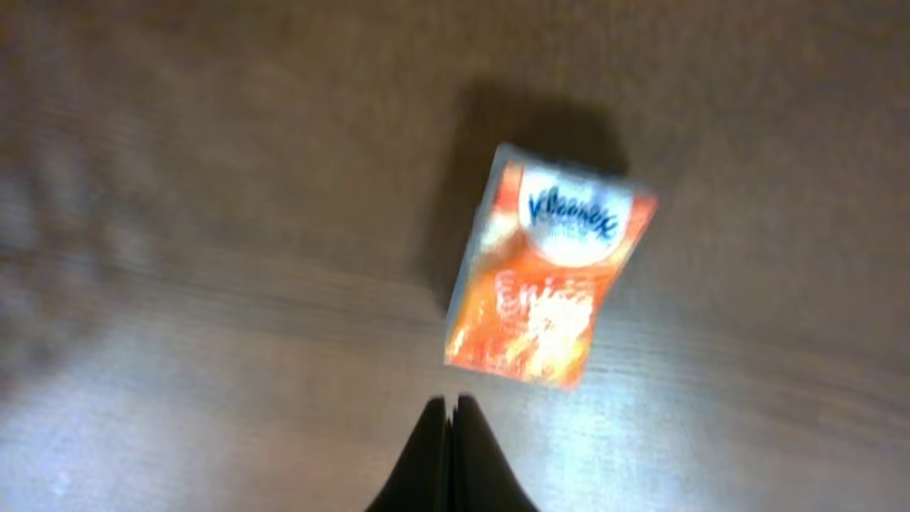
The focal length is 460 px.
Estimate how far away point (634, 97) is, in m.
0.158
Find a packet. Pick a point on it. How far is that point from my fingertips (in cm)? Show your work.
Where the fingertips would meet: at (452, 419), depth ~ 9.5 cm
Packet: at (560, 221), depth ~ 14.1 cm
Forward = object depth - fingertip depth = 14.1 - 9.5 = 4.6 cm
Right of the fingertips ~ 3.3 cm
Down from the fingertips ~ -4.5 cm
Total distance = sqrt(forward**2 + right**2 + down**2) = sqrt(4.6**2 + 3.3**2 + (-4.5)**2) = 7.2 cm
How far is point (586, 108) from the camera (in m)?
0.159
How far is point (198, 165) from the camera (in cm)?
16.1
